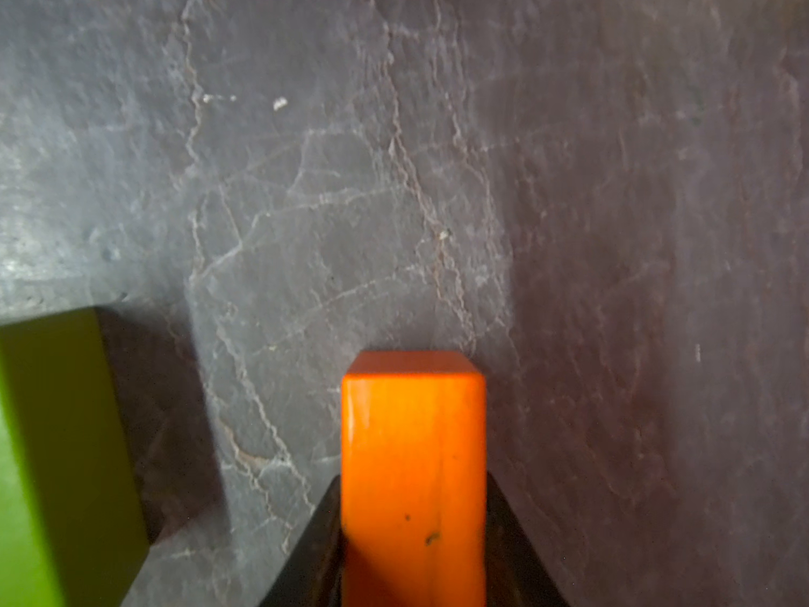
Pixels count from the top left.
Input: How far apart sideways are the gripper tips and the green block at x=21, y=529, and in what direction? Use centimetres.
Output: 6.5 centimetres to the left.
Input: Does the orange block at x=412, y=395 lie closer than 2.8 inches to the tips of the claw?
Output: Yes.
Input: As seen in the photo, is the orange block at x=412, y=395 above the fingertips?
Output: Yes.
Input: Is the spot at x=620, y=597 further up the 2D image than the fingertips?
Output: No.
